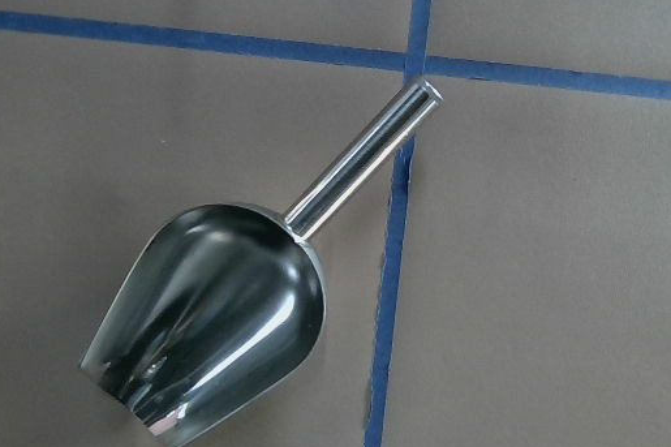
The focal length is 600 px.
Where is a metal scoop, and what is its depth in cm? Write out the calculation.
Position in the image: (218, 310)
Endpoints: (123, 403), (436, 90)
Size in pixels = √((436 − 123)² + (403 − 90)²) = 443 px
True size ≈ 23.4 cm
Depth = focal length × true size / size in pixels = 600 × 23.4 / 443 = 31.7 cm
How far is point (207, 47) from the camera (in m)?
0.330
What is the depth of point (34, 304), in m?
0.340
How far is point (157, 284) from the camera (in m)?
0.305
